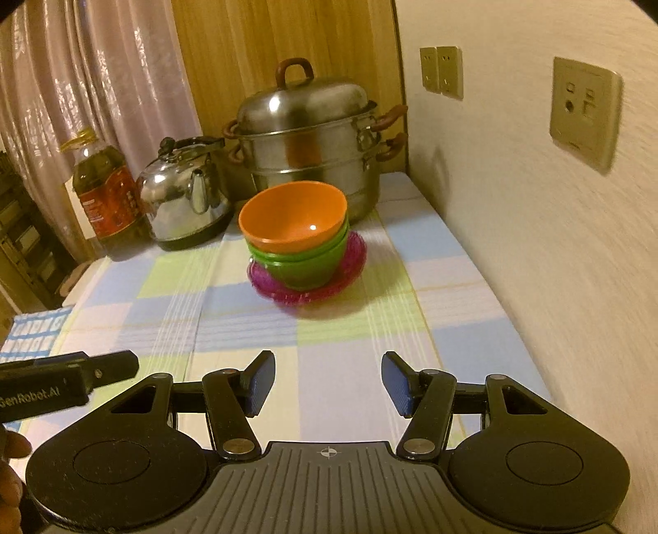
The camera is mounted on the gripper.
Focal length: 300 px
A string stretched from point [364, 290] to point [293, 337] would measure 133 millimetres.
Between point [443, 141] and point [293, 337], the lens is nearest to point [293, 337].
Straight-line distance, point [155, 90] to point [443, 141]: 1553 millimetres.
